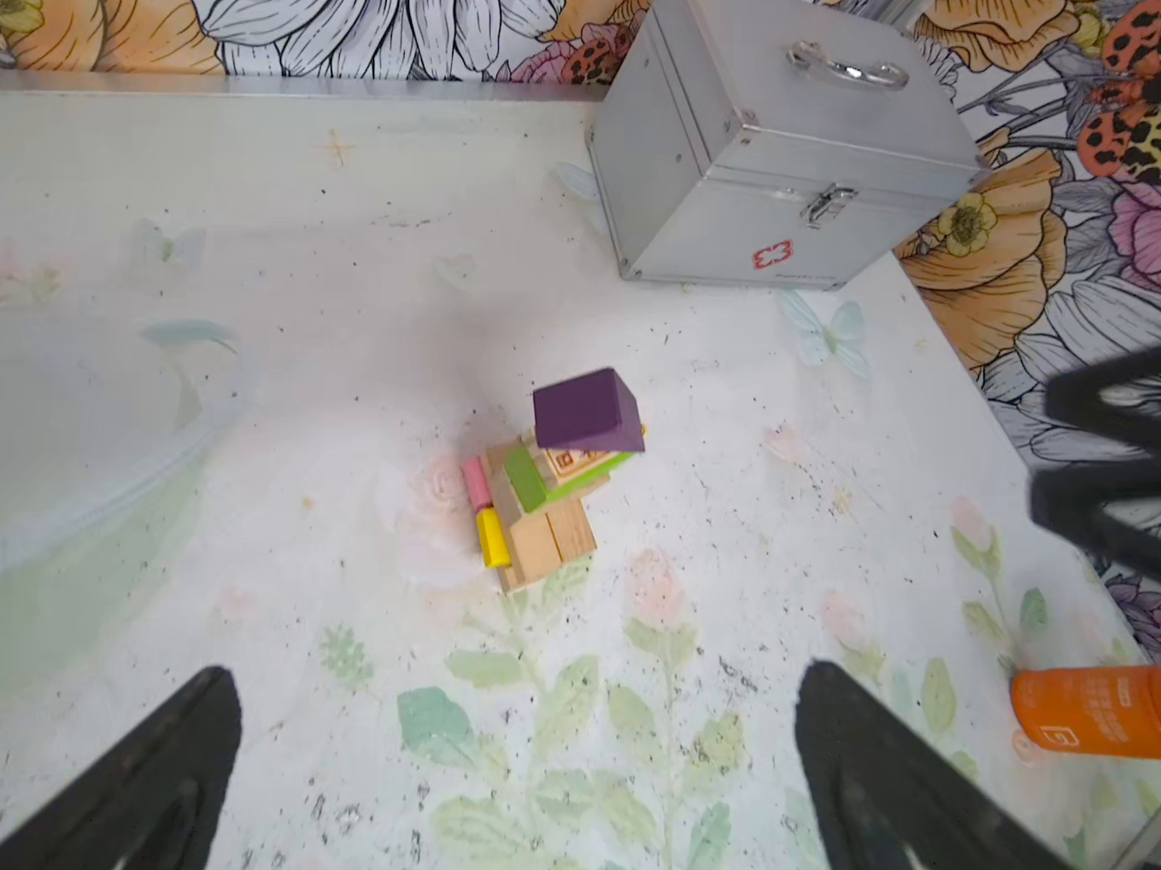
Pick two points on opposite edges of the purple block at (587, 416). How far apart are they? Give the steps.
Actual span ≈ 3.4 cm
Edge pixels: (585, 374), (590, 451)
Span in the image = √((590 − 585)² + (451 − 374)²) = 77 px
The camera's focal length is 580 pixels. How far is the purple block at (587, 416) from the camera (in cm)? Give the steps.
Depth = focal length × actual span / span in the image = 580 × 3.4 / 77 = 25.6 cm
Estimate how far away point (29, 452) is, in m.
0.309
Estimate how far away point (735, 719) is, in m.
0.371
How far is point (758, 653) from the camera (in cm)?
39.5
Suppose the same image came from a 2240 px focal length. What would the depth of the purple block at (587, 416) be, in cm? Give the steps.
Depth = focal length × actual span / span in the image = 2240 × 3.4 / 77 = 98.9 cm
